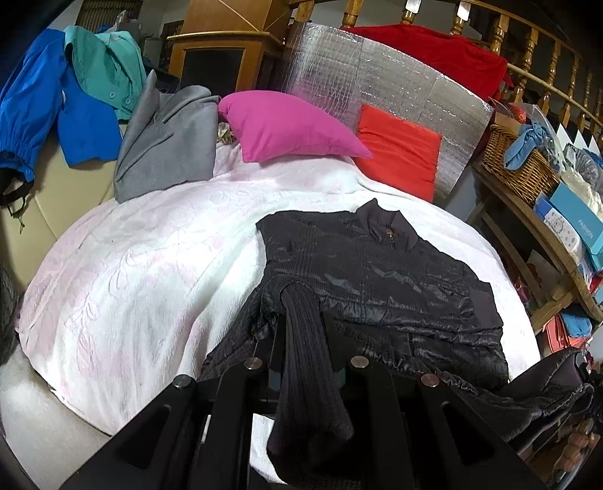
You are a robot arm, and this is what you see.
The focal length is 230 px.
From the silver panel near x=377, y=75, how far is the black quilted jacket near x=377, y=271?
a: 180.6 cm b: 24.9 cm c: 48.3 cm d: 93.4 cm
d
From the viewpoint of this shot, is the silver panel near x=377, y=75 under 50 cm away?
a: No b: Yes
a
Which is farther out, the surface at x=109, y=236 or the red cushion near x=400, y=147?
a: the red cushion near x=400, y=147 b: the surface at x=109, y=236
a
